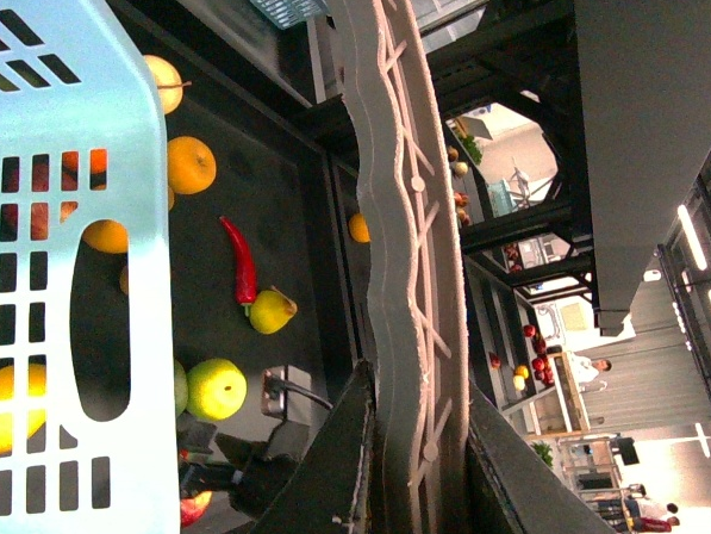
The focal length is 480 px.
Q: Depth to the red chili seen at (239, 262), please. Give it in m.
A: 0.763 meters.
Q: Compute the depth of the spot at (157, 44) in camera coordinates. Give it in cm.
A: 66.9 centimeters.
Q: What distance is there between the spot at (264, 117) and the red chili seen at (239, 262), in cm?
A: 29.0 centimeters.
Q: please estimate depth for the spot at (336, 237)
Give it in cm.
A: 96.4 centimeters.
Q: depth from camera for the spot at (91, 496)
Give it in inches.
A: 9.9 inches.
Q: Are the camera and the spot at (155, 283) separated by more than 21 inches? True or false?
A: False.
